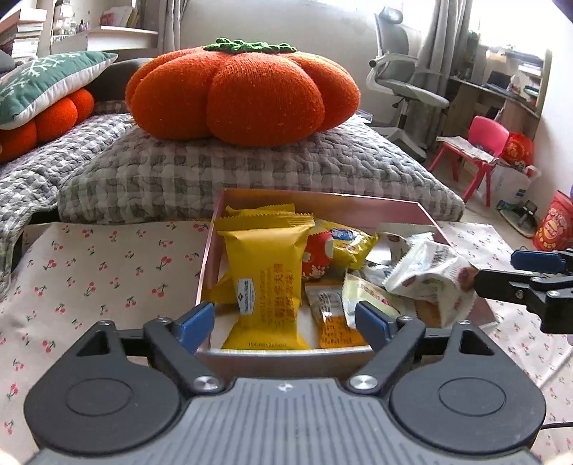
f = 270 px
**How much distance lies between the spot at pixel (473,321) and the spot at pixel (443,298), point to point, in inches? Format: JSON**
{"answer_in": 2.8}

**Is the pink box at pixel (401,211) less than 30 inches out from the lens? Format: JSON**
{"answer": true}

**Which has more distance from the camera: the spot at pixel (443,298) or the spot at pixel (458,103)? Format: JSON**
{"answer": "spot at pixel (458,103)"}

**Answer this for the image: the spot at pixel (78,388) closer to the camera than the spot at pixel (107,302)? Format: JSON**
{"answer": true}

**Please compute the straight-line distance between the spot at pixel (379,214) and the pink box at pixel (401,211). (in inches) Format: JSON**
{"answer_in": 1.3}

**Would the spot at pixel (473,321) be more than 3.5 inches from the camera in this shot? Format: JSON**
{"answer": true}

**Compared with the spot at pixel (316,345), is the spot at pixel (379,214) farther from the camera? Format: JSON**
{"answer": true}

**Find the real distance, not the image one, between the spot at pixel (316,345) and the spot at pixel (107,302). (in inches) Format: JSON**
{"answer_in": 7.7}

